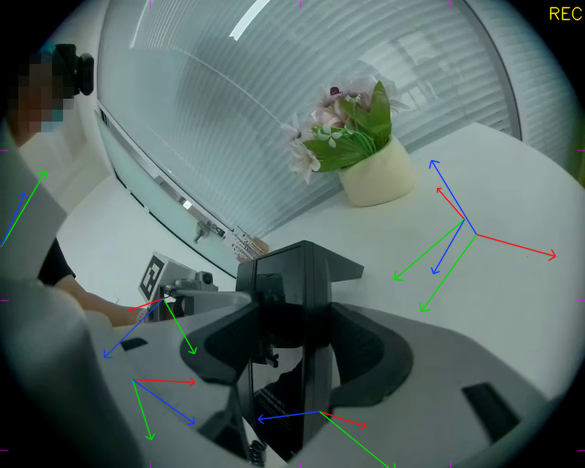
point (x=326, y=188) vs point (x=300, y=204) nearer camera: point (x=326, y=188)
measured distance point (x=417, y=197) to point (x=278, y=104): 34.4cm
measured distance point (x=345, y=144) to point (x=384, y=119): 6.5cm
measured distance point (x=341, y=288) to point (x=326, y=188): 29.6cm
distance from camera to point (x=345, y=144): 17.1cm
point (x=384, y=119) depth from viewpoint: 13.2cm
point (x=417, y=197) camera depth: 16.2cm
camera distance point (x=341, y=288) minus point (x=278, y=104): -7.9cm
